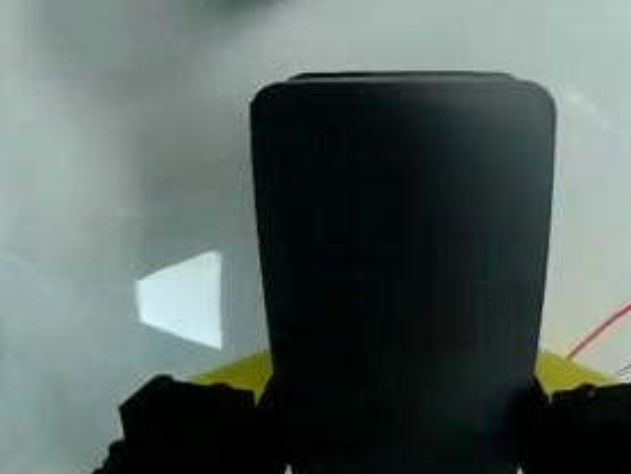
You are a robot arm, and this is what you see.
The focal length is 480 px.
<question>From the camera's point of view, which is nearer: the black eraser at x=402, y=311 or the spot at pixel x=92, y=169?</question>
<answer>black eraser at x=402, y=311</answer>
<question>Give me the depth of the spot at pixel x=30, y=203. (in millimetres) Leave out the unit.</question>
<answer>156</answer>
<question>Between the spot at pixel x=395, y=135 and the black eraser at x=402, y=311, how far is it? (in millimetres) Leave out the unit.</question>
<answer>29</answer>
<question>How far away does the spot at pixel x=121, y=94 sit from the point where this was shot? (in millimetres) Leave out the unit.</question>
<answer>128</answer>
